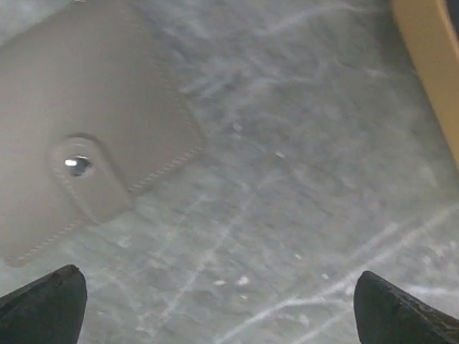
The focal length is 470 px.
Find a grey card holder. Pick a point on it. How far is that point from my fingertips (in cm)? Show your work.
Where the fingertips would meet: at (218, 274), depth ≈ 14.9 cm
Grey card holder: at (47, 134), depth ≈ 19.7 cm
Ahead = object depth - fingertip depth = 19.7 - 14.9 = 4.8 cm
Right of the fingertips ≈ -7.4 cm
Down from the fingertips ≈ -5.3 cm
Straight-line distance = sqrt(ahead^2 + right^2 + down^2) = sqrt(4.8^2 + (-7.4)^2 + (-5.3)^2) = 10.3 cm
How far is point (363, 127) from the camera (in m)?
0.248
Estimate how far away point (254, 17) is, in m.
0.216
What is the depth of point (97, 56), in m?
0.195
